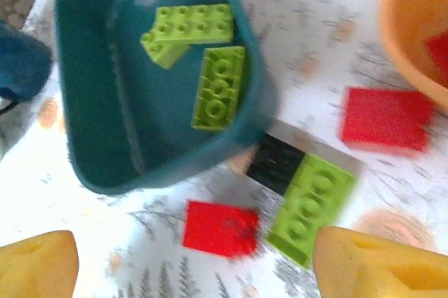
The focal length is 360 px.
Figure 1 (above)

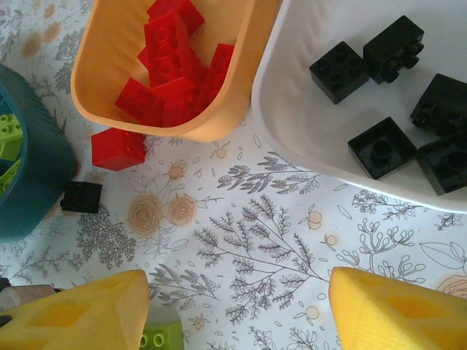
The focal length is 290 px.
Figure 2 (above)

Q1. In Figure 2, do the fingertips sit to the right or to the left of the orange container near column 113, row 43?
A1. right

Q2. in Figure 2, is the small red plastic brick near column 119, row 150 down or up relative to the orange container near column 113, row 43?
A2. down

